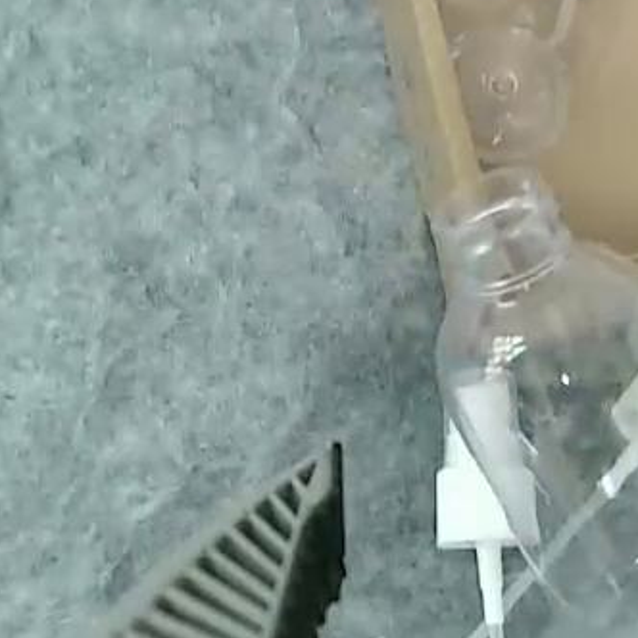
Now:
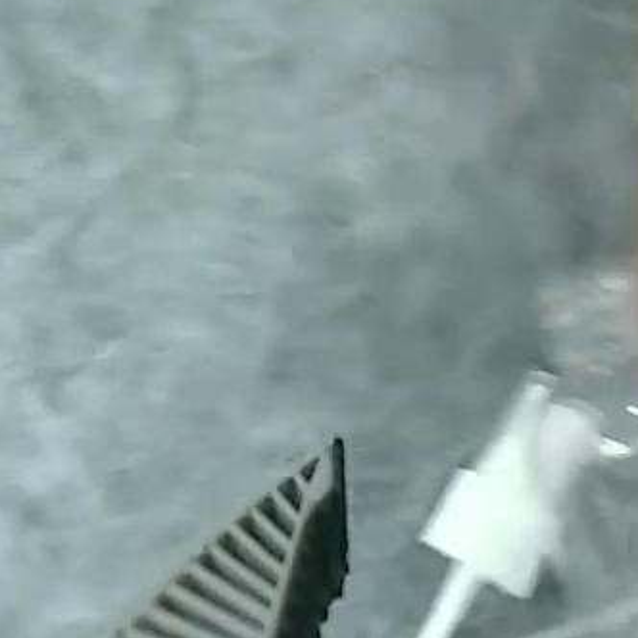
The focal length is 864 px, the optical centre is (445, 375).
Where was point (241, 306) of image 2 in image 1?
[76, 347]
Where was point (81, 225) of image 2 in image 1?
out of view
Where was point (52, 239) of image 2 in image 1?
out of view
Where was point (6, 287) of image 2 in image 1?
out of view
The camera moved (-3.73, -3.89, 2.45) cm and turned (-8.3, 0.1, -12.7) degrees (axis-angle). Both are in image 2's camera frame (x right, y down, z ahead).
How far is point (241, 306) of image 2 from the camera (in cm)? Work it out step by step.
Match in image 1: (76, 347)
Lens distortion: small
Without the rotation = (76, 347) rotated by (8.3, -0.1, 12.7) degrees = (96, 138)
Disparity in y = 138 - 306 = -168 px
Pixels from centre = 138 - 375 = -237 px
Depth = (focal length × move down - pixels from centre × move ahead) / disparity = (864 × (-3.89) - (-237) × 2.45) / (-168) = (-3360.96 - (-580.65)) / (-168) = -2780.31 / (-168) = 16.5 cm
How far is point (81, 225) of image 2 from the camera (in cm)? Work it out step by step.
Match in image 1: out of view, so can't triangulate
Depth ≈ 16.6 cm
